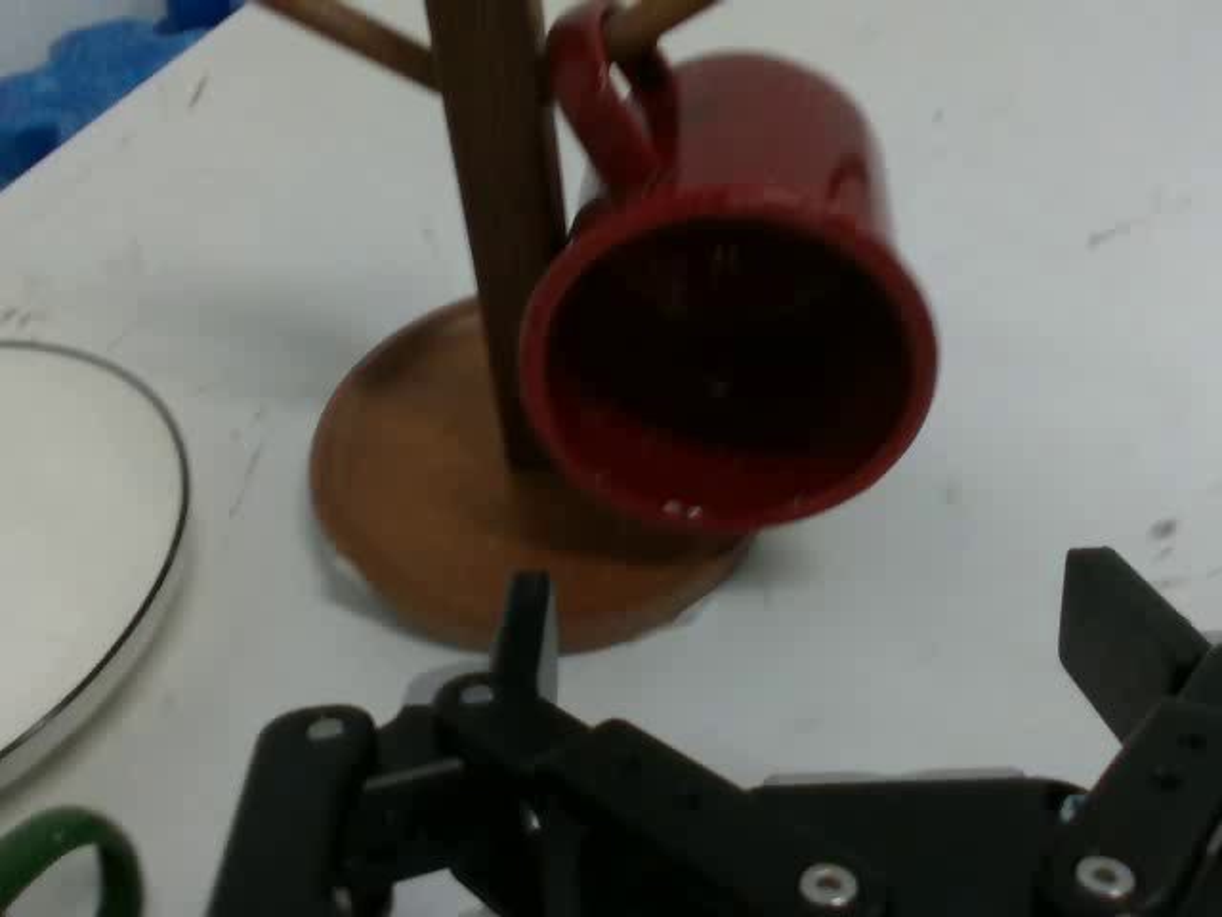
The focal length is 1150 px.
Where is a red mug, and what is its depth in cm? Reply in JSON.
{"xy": [732, 348], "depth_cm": 35.5}
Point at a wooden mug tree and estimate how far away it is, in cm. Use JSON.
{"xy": [440, 497], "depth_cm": 34.5}
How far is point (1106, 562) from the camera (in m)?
0.171
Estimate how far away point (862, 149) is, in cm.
28.3
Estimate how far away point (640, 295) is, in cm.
35.4
